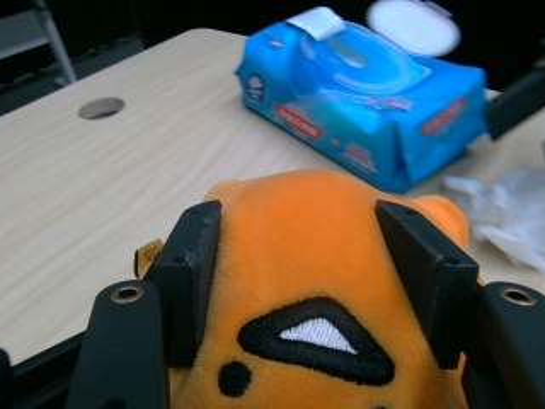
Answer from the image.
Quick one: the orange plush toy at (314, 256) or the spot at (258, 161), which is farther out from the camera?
The spot at (258, 161)
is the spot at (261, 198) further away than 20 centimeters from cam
No
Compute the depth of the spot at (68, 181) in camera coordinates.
31.2 centimeters
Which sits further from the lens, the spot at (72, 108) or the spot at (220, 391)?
The spot at (72, 108)
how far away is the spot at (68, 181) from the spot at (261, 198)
25.9 centimeters
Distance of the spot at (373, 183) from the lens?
29.2 centimeters
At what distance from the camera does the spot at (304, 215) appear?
10.3 centimeters
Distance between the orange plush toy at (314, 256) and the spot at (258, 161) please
23.9 centimeters
